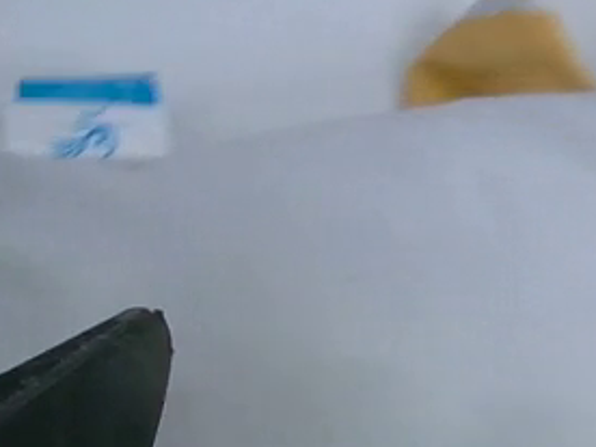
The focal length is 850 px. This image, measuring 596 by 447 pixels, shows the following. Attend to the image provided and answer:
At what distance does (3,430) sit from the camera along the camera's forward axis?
0.099 metres

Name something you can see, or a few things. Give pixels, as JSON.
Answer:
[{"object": "blue-and-white tag", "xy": [87, 117]}, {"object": "pillow", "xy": [383, 348]}]

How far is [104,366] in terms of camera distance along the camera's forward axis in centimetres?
12.8

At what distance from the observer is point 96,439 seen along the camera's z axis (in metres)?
0.124

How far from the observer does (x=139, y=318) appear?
14.5 cm
